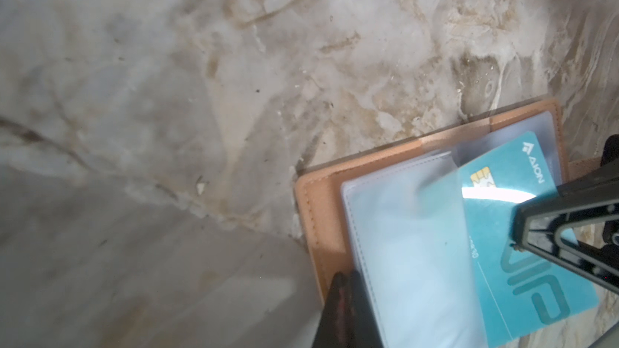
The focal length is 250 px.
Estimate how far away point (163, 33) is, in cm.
7.7
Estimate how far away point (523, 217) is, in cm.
10.7
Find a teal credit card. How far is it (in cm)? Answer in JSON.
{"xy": [530, 293], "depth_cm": 11.6}
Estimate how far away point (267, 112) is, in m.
0.089
